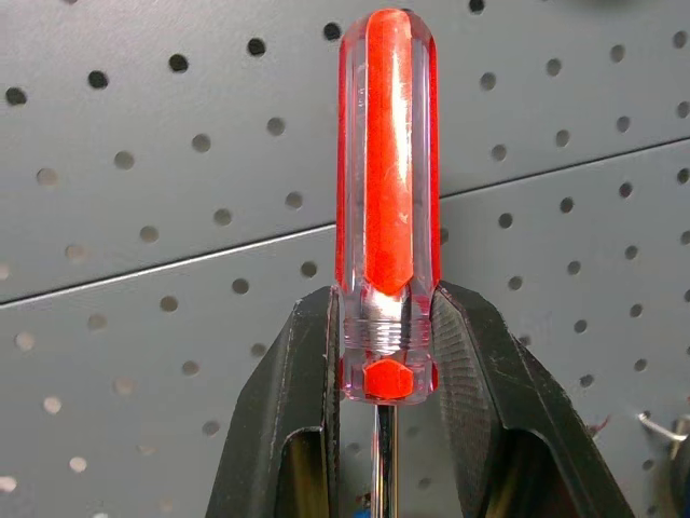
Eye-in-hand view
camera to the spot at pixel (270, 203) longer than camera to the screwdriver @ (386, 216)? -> Yes.
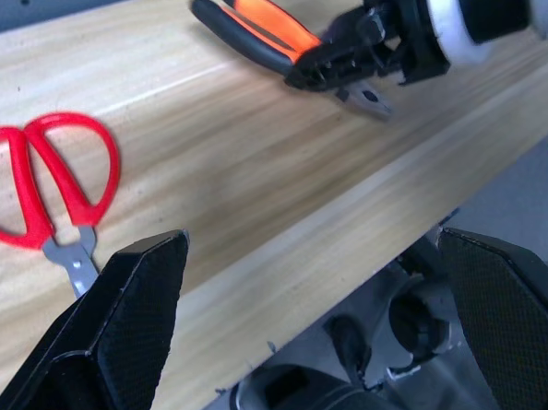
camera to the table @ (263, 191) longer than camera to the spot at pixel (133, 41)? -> No.
